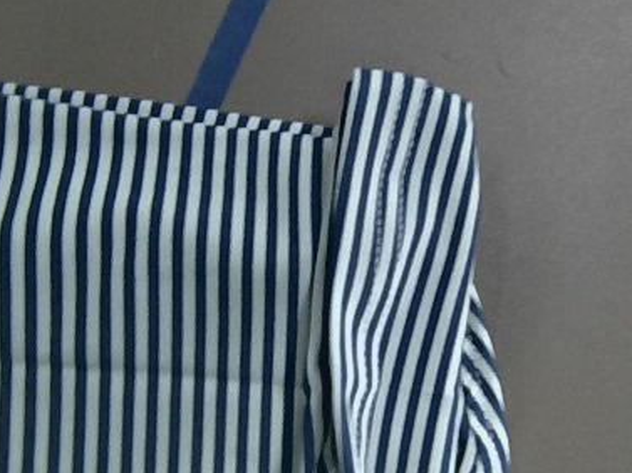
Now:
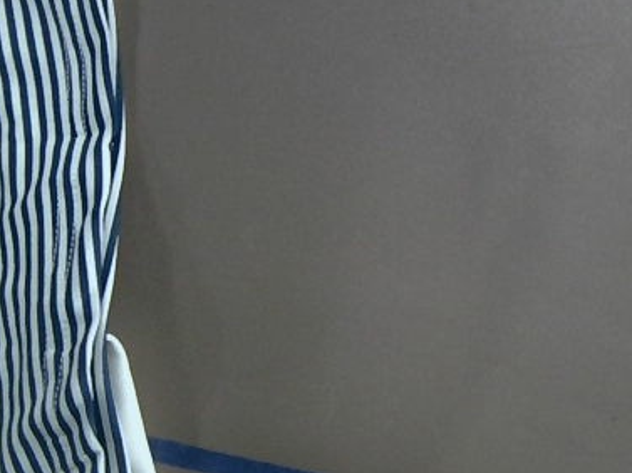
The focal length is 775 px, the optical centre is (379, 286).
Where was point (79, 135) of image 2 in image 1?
moved
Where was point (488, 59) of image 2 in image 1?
out of view
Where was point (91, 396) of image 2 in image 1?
out of view
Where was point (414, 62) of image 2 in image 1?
out of view
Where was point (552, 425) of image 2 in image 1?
out of view
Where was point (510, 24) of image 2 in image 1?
out of view
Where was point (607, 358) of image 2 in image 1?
out of view
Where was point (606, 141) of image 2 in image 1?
out of view
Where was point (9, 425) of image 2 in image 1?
out of view
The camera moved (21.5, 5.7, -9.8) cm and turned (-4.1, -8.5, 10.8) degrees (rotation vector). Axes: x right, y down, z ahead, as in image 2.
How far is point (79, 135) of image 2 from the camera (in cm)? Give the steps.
In image 1: it moved, so can't triangulate
Depth by eye ≈ 30.9 cm
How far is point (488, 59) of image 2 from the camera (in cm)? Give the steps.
In image 1: out of view, so can't triangulate
Depth by eye ≈ 31.5 cm
